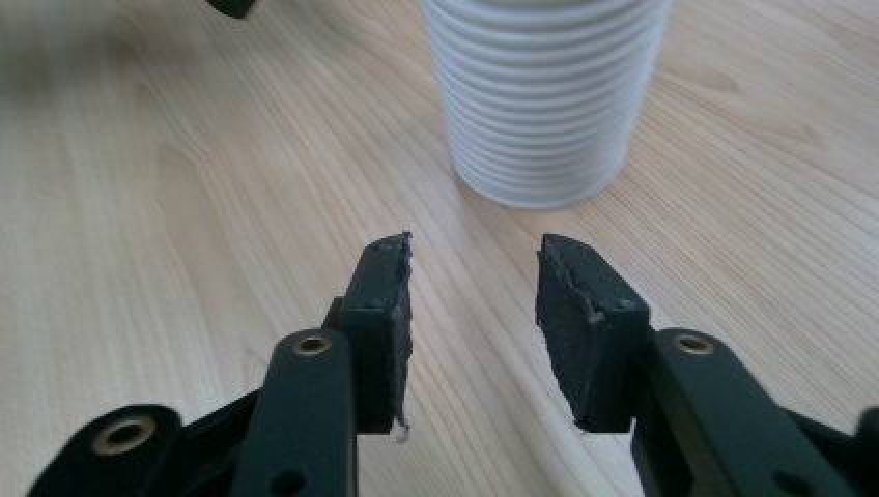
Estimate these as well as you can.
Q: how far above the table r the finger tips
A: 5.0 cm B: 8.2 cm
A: A
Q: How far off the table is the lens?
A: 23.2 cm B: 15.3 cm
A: B
